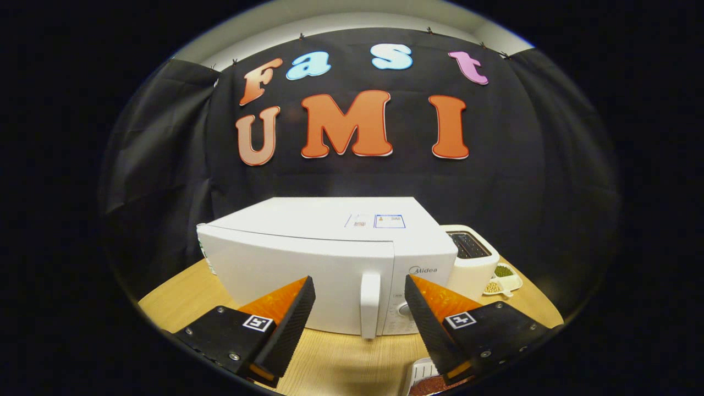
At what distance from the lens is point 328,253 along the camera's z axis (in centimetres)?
18.1

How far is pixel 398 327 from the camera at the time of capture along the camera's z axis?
21.0cm

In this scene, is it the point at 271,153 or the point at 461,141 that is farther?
the point at 271,153

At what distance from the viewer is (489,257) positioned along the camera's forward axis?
0.811ft

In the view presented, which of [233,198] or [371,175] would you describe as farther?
[233,198]

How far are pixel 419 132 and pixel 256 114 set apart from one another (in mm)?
731

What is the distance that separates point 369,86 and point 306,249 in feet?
2.27

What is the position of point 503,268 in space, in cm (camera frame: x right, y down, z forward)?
(43.3, 21.6, 37.0)

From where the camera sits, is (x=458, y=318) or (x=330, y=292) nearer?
(x=458, y=318)

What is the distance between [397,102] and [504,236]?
79.7 cm

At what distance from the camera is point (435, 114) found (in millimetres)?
541

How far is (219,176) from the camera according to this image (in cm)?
77.3

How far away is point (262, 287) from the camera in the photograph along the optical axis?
0.730ft

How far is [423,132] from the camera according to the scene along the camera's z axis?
0.57m

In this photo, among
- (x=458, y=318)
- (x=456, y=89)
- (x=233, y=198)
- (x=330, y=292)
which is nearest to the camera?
(x=458, y=318)

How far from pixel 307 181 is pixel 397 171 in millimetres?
353

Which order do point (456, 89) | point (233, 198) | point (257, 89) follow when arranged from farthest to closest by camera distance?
point (233, 198)
point (257, 89)
point (456, 89)

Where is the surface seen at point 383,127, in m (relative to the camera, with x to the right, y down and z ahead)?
(0.090, -0.322, 0.588)

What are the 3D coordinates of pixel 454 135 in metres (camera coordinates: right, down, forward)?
(0.355, -0.299, 0.552)

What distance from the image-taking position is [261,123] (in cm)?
65.9

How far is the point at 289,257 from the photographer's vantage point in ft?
0.62

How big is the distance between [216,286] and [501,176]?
1.10m

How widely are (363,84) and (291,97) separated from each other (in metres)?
0.31
